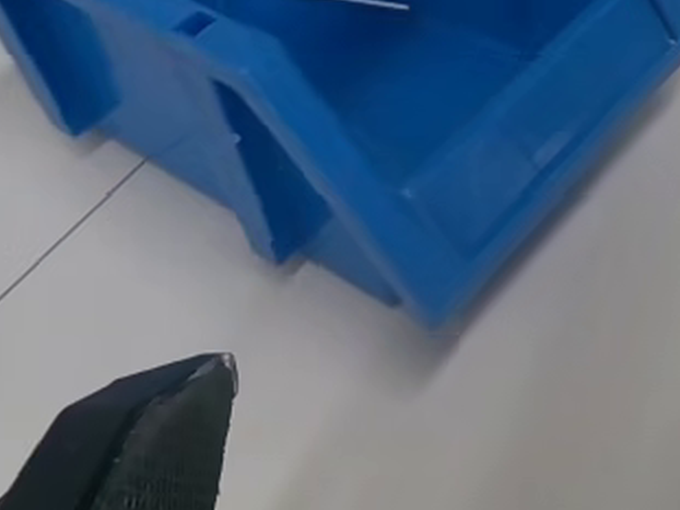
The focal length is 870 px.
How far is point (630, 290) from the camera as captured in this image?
0.210 metres

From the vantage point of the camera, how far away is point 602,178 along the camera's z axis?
0.769 feet

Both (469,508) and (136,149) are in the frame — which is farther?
(136,149)

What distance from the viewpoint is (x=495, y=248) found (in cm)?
19.7

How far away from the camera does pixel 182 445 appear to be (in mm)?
86

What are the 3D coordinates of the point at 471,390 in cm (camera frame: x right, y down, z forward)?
(3.1, 3.3, 20.4)

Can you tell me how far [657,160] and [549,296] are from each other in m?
0.054

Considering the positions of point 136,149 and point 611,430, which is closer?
point 611,430

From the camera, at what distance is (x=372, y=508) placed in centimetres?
19.1

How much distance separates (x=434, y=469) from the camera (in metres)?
0.193

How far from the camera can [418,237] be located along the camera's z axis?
18.9 centimetres

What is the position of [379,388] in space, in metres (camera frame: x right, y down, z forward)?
(0.010, 0.033, 0.211)

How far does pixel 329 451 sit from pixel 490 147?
81 millimetres

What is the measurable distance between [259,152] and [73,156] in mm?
114

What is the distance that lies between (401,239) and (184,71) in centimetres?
5.9

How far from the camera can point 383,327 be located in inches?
8.73

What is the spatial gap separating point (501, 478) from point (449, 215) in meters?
0.060

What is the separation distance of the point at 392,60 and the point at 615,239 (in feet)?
0.347

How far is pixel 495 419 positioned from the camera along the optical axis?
198 millimetres

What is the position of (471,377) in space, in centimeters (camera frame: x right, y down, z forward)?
(3.2, 3.0, 20.6)
